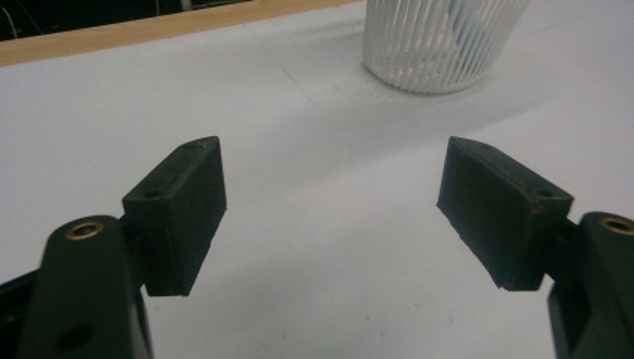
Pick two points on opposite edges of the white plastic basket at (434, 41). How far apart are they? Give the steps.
Physical size: about 11.8 cm
Edges: (364, 47), (503, 47)
Size in pixels = 503 - 364 = 139 px
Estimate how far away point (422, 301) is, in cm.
16.8
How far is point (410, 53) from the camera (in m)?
0.256
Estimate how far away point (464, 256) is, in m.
0.186
